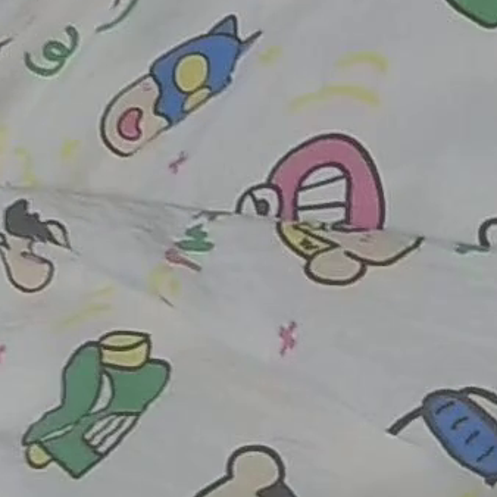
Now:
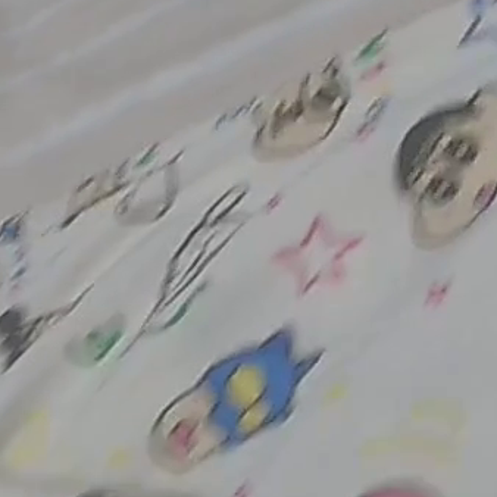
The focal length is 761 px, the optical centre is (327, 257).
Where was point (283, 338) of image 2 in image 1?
[228, 25]
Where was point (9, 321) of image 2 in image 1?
out of view
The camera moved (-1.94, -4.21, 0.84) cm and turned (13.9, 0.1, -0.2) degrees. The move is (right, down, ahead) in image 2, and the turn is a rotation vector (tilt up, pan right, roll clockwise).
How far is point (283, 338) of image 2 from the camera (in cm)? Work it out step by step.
Same point in image 1: (228, 25)
Lens distortion: too large to triangulate
Depth ≈ 23.8 cm
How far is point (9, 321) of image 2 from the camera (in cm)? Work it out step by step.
Same point in image 1: out of view, so can't triangulate
Depth ≈ 31.9 cm
